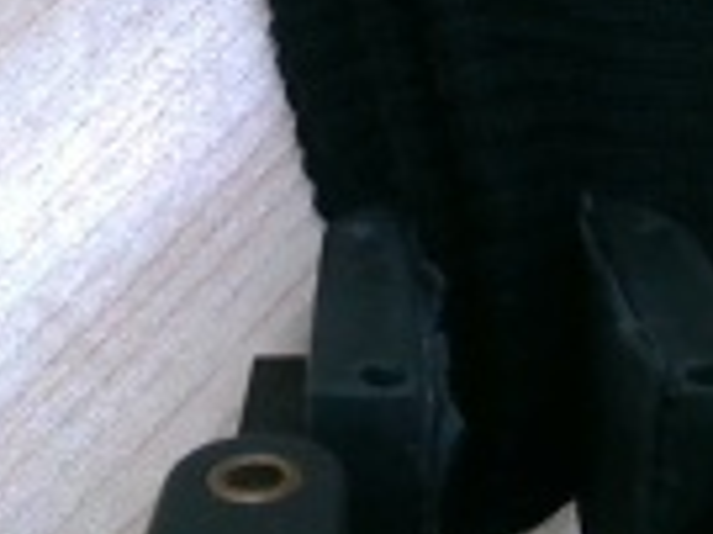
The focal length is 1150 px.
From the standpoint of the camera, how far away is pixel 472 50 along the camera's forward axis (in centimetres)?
9.3

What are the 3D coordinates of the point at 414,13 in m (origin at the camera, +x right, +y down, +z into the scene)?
(0.005, -0.021, 0.096)

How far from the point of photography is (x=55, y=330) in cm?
11.3

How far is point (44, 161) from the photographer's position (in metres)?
0.114

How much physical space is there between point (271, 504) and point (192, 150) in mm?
54

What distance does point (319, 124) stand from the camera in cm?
10.0

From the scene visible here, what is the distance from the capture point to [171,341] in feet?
0.375

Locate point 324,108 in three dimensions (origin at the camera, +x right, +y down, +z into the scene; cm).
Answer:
(-0.3, -1.4, 10.0)

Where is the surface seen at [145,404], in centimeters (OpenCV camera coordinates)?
(-2.1, 1.3, 11.4)

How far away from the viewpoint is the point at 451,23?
0.306 feet

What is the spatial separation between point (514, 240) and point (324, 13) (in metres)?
0.025

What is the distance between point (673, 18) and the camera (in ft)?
0.327

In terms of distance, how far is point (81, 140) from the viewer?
0.114 meters

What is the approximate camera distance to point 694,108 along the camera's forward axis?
100mm

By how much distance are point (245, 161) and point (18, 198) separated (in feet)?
0.074

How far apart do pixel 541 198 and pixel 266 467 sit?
3.6 centimetres

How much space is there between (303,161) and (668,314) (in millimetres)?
39
